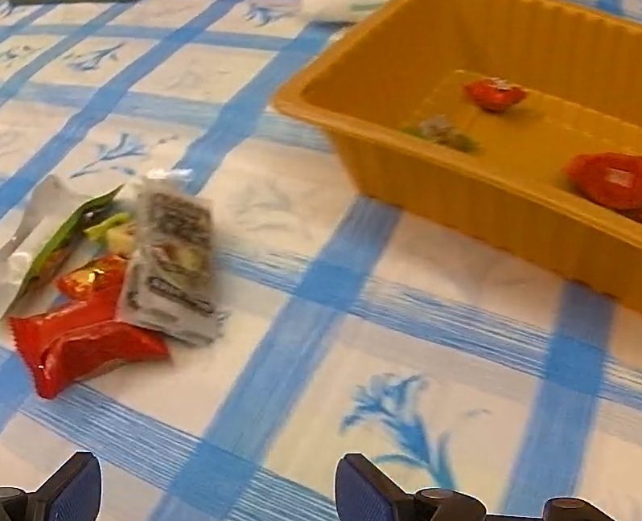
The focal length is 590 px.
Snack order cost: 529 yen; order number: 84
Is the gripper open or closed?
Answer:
The gripper is open.
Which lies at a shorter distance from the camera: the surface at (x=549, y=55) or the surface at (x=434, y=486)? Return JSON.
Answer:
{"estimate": "surface at (x=434, y=486)"}
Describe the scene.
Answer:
Several small wrapped snacks, including red ones and a clear packet, are piled on a blue and white checked tablecloth. To the right is an orange-yellow plastic tray with a few more wrapped items in it. Two dark gripper fingers show at the bottom edge.
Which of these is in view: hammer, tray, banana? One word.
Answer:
Tray
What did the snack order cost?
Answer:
The snack order cost 529 yen.
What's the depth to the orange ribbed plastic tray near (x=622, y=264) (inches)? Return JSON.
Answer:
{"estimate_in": 9.8}
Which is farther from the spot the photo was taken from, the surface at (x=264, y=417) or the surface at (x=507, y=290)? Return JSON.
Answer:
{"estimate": "surface at (x=507, y=290)"}
